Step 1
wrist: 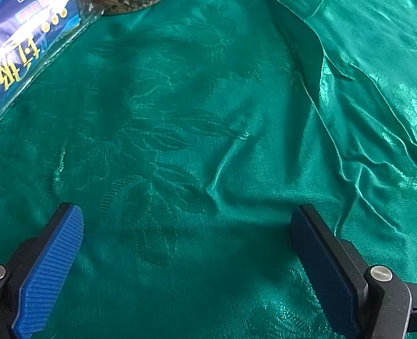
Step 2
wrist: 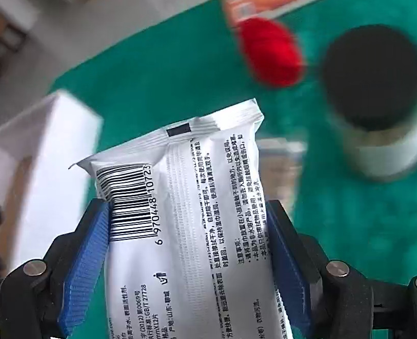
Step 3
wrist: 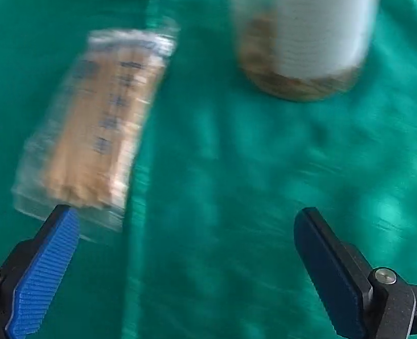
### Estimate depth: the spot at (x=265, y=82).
17.3 cm

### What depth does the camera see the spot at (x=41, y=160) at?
16.9 cm

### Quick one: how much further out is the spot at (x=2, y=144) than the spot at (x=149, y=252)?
4.7 cm

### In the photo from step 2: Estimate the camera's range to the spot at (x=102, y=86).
59.5 cm

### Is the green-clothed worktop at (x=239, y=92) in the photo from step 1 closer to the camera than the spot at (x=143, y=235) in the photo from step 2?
No

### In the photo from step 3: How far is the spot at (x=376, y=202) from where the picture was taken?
14.0 cm

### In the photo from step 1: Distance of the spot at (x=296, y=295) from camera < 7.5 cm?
No

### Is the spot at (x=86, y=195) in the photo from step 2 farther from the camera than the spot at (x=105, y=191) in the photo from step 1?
Yes

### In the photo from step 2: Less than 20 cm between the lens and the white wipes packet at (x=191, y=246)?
Yes

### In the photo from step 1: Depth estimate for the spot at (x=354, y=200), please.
12.7 cm

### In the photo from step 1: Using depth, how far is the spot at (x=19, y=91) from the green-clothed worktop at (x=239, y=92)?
12.0 cm

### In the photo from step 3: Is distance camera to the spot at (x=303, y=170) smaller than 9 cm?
No

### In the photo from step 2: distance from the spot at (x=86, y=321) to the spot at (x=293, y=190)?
31.1 cm

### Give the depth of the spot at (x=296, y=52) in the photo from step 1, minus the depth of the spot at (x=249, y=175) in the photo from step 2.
6.3 cm

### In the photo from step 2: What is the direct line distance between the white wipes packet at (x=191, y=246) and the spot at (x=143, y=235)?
1.9 cm

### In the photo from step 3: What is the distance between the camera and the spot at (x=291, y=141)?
16.3 cm

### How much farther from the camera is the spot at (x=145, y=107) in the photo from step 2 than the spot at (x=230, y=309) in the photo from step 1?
38.7 cm

